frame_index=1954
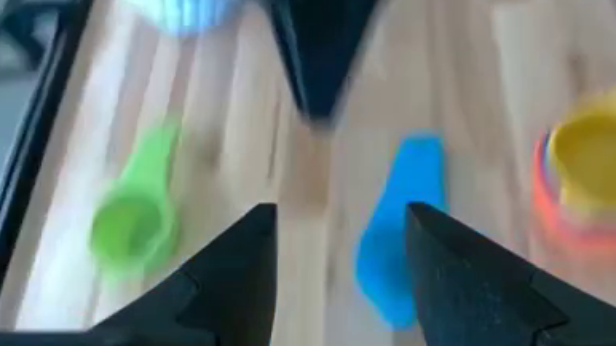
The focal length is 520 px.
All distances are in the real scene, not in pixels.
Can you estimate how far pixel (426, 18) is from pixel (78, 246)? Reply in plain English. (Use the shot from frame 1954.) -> A straight line from pixel (78, 246) to pixel (426, 18) would be 13.7 inches long.
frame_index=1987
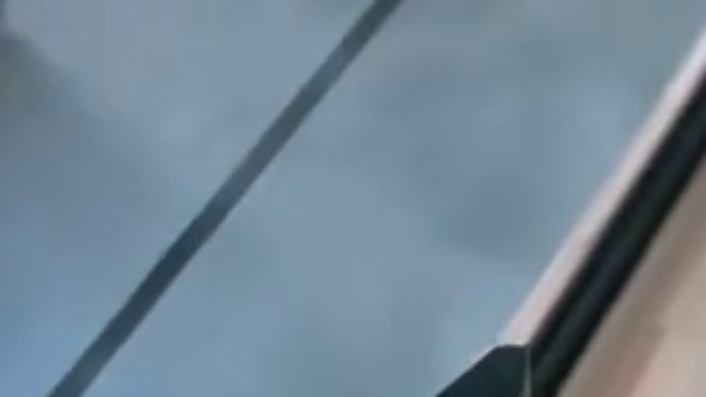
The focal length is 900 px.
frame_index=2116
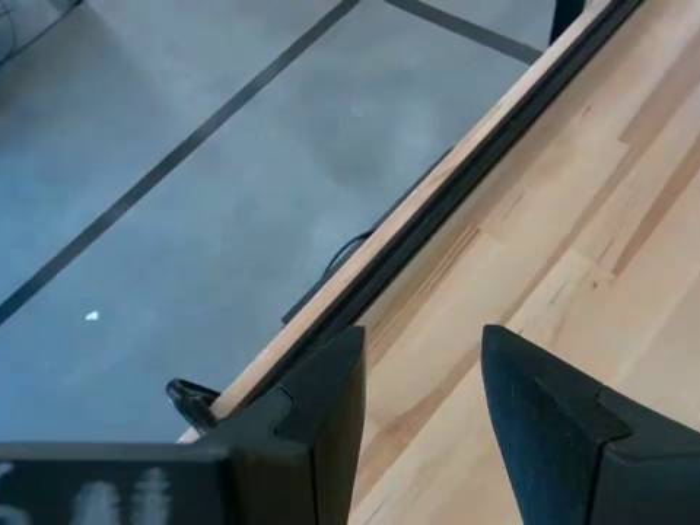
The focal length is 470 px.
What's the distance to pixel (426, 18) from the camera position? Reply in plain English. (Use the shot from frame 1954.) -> Seen from the camera, pixel (426, 18) lies at a depth of 17.0 inches.
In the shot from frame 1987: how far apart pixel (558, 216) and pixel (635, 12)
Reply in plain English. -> Taking depth into account, pixel (558, 216) and pixel (635, 12) are 20.1 inches apart.
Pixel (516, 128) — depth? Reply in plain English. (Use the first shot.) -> Relative to the camera, pixel (516, 128) sits at a depth of 14.5 inches.
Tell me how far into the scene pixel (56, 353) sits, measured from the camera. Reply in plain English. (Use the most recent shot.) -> The depth of pixel (56, 353) is 62.8 inches.
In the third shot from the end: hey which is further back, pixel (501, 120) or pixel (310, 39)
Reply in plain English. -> Comparing how far pixel (501, 120) and pixel (310, 39) are from the camera, the farther is pixel (501, 120).
